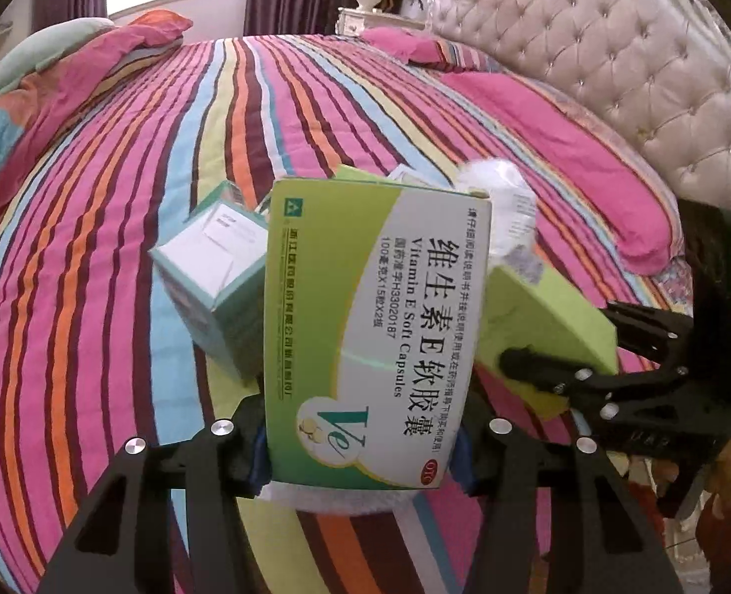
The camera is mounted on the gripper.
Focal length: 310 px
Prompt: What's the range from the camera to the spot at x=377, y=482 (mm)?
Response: 78mm

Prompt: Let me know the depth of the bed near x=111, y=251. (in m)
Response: 0.189m

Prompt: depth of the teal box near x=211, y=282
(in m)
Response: 0.101m

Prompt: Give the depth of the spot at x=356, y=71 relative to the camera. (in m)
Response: 0.566m

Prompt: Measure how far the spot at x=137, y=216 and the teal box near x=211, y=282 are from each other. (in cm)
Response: 20.2cm

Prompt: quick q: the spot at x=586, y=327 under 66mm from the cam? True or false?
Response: false

